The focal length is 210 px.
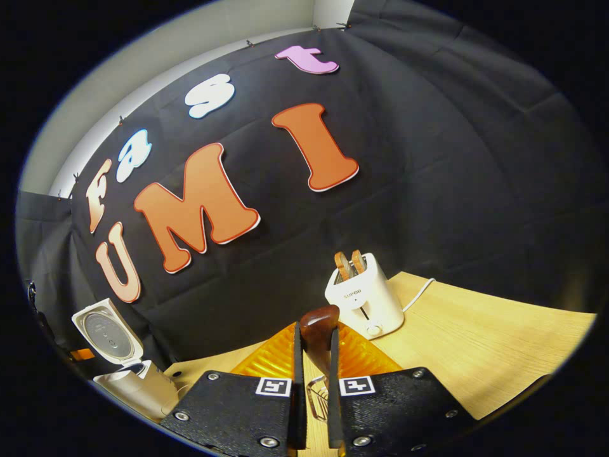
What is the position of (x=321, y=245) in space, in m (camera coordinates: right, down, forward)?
(0.047, 0.054, 0.566)

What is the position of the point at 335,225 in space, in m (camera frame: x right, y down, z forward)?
(0.089, -0.011, 0.565)

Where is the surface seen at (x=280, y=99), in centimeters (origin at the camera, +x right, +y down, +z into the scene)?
(-8.2, -46.9, 52.2)

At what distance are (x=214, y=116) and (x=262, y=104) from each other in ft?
0.53

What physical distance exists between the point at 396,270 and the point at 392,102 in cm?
65.1

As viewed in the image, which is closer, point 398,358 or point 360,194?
point 398,358

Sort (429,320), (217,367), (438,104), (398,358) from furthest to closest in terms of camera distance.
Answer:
(217,367) > (438,104) > (429,320) > (398,358)

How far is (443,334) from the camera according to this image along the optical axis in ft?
0.84

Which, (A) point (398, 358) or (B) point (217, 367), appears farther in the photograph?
(B) point (217, 367)

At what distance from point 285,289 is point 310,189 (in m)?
0.33

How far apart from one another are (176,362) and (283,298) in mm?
666

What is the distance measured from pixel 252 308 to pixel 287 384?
56.6 cm

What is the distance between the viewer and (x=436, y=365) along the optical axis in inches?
7.78

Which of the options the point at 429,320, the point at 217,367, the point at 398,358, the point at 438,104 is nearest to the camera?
the point at 398,358

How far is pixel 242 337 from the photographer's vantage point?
57.0 centimetres

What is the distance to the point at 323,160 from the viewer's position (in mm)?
539

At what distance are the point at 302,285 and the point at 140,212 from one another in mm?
599

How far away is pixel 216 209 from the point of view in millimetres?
518

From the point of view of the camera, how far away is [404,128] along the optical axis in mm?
514

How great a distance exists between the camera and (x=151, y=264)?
1.692ft

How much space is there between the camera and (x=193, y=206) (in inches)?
20.17

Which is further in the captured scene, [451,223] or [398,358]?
[451,223]

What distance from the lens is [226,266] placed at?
1.774ft
